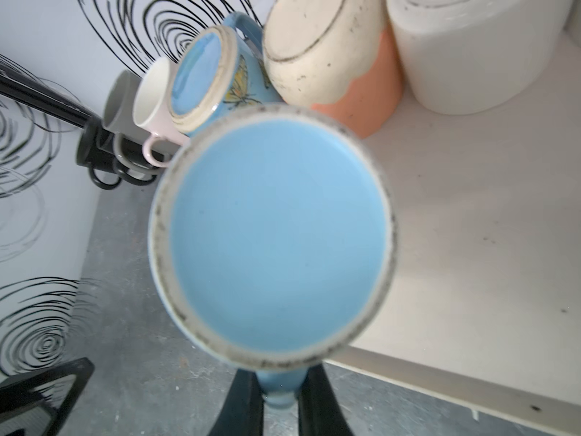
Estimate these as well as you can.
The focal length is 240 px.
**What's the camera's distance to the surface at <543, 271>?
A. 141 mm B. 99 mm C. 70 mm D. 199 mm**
A. 141 mm

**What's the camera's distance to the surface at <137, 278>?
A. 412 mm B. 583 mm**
A. 412 mm

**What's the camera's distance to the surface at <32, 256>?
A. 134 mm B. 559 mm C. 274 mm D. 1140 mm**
B. 559 mm

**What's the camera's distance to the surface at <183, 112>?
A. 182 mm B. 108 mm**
A. 182 mm

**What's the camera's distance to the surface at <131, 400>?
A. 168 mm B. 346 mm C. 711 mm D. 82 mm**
B. 346 mm

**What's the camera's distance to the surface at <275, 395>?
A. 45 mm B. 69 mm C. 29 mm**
B. 69 mm

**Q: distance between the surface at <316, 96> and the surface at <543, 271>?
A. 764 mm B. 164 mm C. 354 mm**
B. 164 mm

